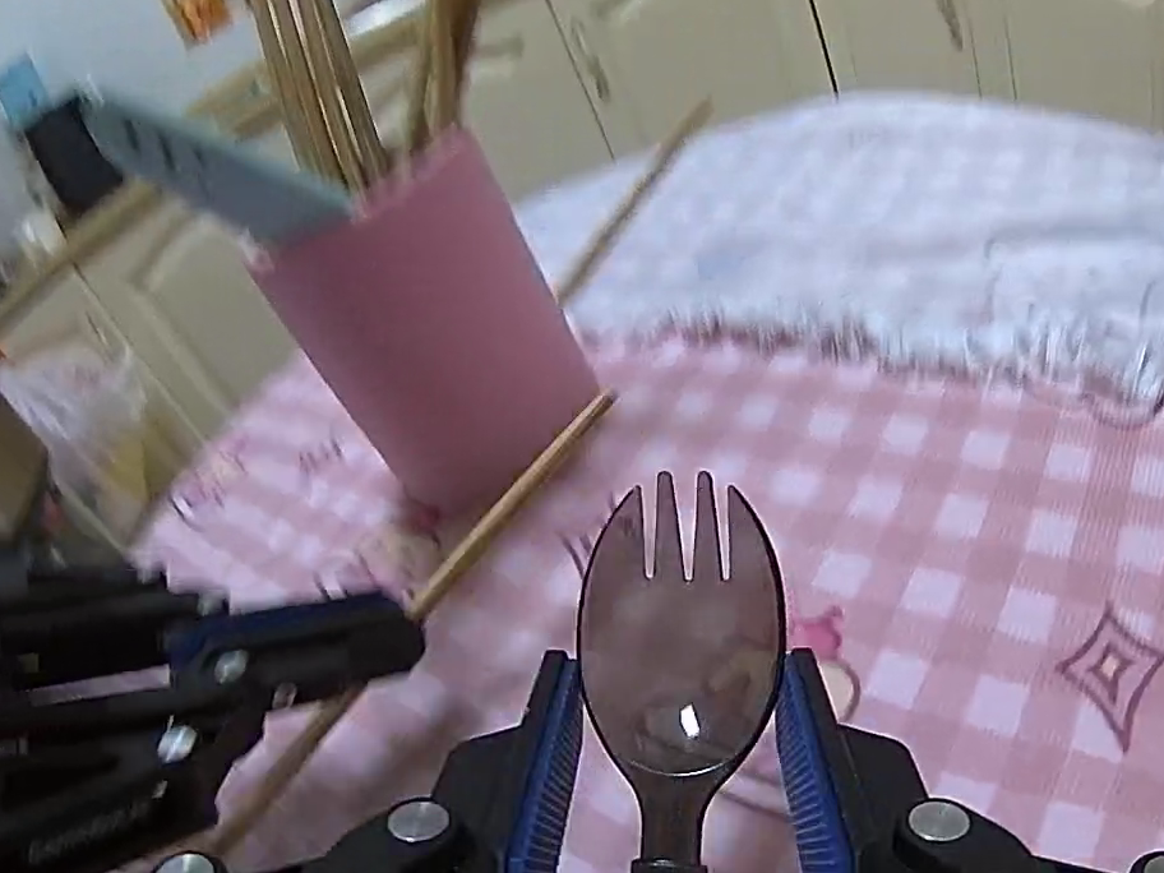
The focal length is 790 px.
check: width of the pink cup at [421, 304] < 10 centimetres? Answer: Yes.
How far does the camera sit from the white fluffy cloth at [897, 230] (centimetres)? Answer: I'd say 28.7 centimetres.
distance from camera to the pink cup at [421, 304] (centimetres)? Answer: Looks like 20.9 centimetres.
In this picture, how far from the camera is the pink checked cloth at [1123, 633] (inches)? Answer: About 6.1 inches from the camera.
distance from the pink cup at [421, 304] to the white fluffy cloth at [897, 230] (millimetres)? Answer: Approximately 181 millimetres.
